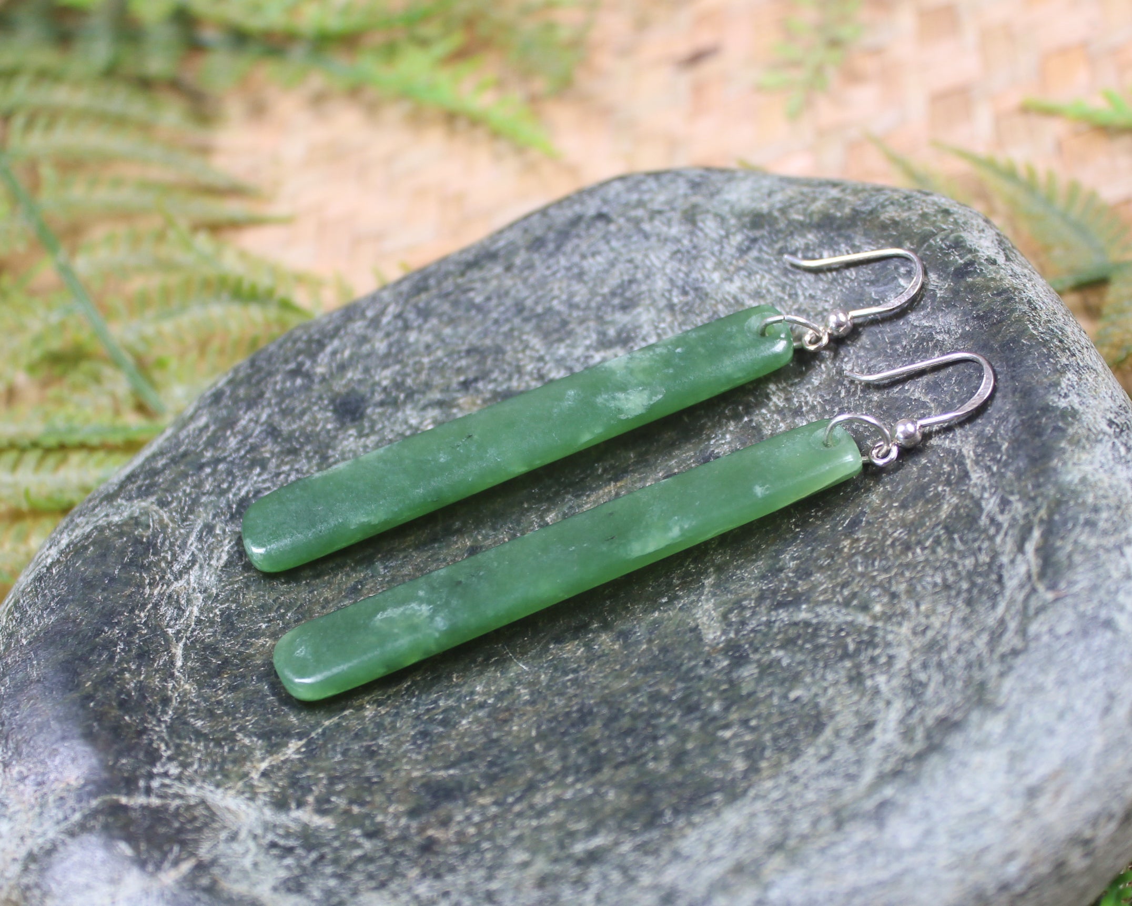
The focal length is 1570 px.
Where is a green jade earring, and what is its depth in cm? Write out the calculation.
Location: (591, 545)
Edge pixels: (280, 675), (993, 381)
Size in the image = sqrt((993 - 280)^2 + (675 - 381)^2) = 771 px
True size: about 7.6 cm
Depth = focal length * true size / size in the image = 1570 * 7.6 / 771 = 15.5 cm
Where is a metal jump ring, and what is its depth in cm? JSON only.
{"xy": [808, 333], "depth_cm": 16.9}
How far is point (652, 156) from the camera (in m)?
0.24
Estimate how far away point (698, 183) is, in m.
0.18
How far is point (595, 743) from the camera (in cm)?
14.7
